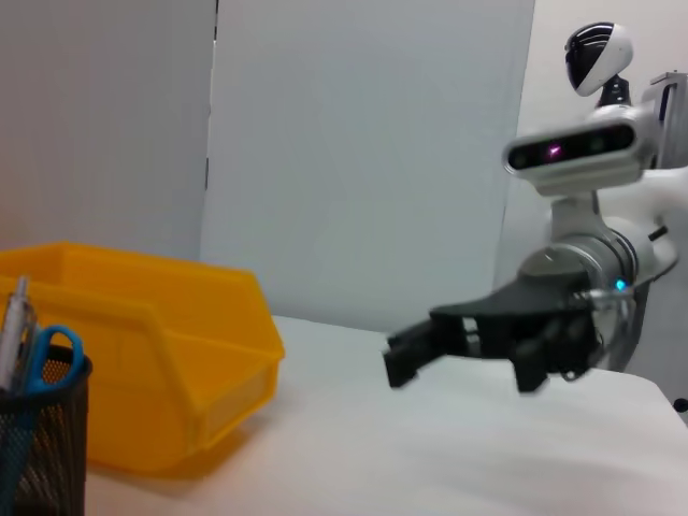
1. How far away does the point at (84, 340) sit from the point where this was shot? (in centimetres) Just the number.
42
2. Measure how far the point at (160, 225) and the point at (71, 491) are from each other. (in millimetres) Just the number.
507
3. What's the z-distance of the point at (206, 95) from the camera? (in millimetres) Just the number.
870
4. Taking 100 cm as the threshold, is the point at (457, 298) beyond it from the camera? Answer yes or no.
no
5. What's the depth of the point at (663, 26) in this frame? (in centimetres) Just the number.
248
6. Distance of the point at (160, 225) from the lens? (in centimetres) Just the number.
80
